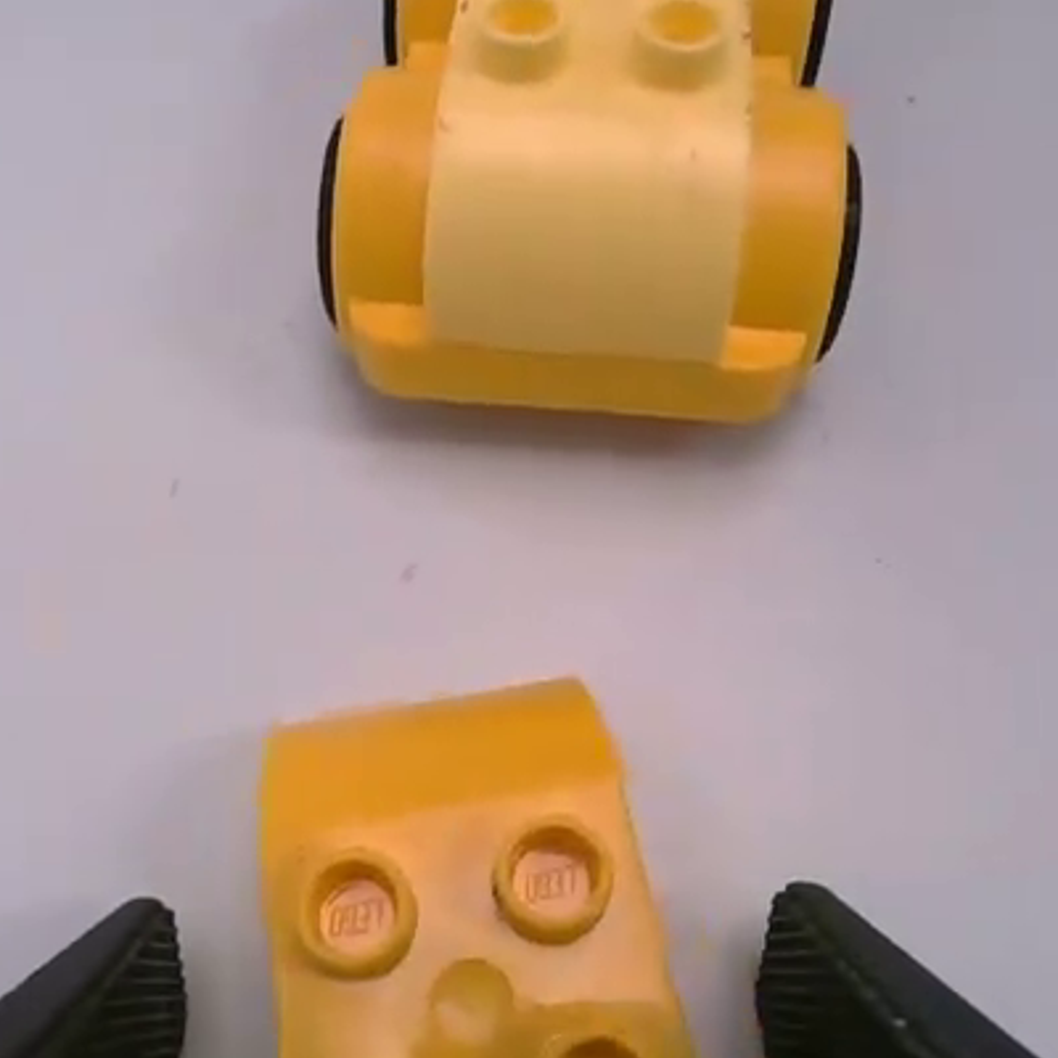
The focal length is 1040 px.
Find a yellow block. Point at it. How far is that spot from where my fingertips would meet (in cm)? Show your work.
Where the fingertips would meet: pixel (475, 953), depth ≈ 9.5 cm
Yellow block: pixel (485, 1046), depth ≈ 7.8 cm
Ahead = object depth − fingertip depth = 7.8 − 9.5 = -1.7 cm
Right of the fingertips ≈ 0.1 cm
Down from the fingertips ≈ 0.1 cm
Total distance = √(ahead² + right² + down²) = √((-1.7)² + 0.1² + 0.1²) = 1.7 cm
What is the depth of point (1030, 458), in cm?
12.8
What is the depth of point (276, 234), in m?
0.149
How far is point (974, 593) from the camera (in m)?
0.119
